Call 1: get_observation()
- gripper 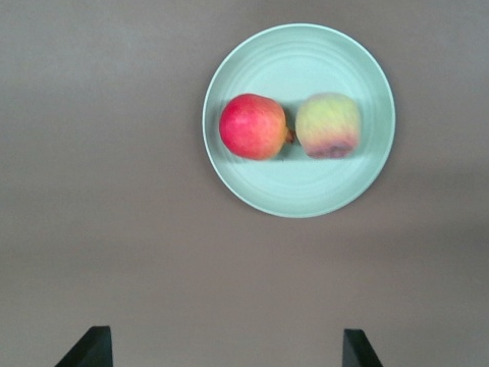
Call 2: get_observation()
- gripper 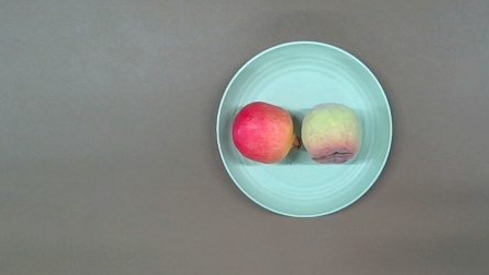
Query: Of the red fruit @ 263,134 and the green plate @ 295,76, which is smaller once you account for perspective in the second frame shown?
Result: the red fruit
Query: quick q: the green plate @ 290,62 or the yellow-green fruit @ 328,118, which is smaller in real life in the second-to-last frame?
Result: the yellow-green fruit
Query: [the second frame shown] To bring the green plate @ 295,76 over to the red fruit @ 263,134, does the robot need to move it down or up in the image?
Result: down
